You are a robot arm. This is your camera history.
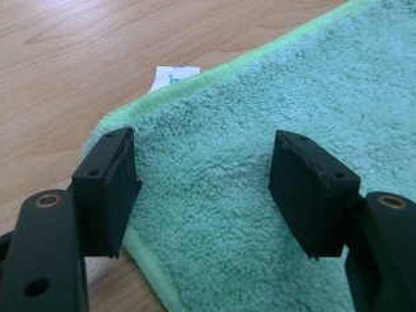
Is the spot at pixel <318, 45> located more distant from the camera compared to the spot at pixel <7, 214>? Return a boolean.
True

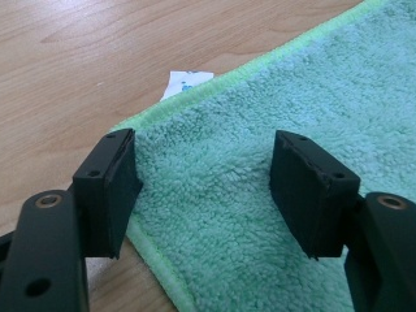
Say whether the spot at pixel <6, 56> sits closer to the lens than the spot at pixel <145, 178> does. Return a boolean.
False

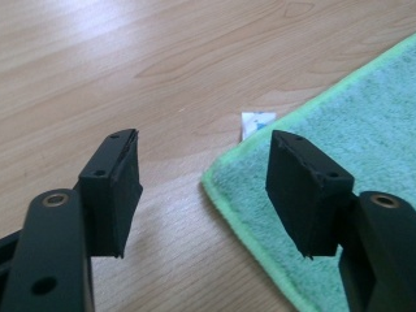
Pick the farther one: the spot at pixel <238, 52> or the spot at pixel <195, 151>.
spot at pixel <238, 52>

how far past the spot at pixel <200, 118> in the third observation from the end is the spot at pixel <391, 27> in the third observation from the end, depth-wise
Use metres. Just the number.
0.043

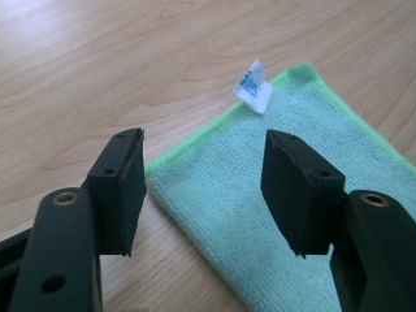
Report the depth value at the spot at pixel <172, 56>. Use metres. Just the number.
0.178

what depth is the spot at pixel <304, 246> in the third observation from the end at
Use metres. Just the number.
0.079

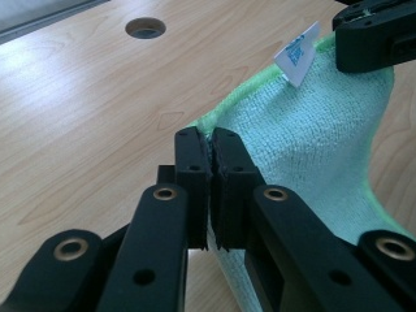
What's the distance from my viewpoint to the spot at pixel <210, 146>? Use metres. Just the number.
0.103

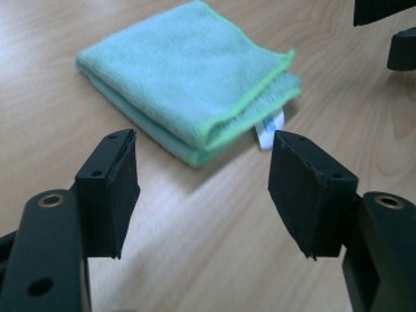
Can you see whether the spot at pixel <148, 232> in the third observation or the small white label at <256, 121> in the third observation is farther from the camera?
small white label at <256, 121> in the third observation

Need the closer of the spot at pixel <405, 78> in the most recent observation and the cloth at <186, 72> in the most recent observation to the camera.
cloth at <186, 72> in the most recent observation

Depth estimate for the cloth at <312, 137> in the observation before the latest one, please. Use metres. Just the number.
0.113

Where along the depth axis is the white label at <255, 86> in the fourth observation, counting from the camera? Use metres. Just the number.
0.145

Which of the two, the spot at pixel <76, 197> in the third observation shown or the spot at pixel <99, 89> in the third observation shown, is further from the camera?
spot at pixel <99, 89> in the third observation shown

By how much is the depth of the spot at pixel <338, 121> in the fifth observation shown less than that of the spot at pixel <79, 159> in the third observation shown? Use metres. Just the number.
0.025

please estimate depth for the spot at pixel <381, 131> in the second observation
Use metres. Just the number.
0.117

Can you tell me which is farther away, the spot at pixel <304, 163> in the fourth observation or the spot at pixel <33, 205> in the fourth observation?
spot at pixel <33, 205> in the fourth observation

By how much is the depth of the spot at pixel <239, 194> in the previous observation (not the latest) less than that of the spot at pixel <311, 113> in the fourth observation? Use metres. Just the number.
0.087

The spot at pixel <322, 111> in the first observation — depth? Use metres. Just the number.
0.116

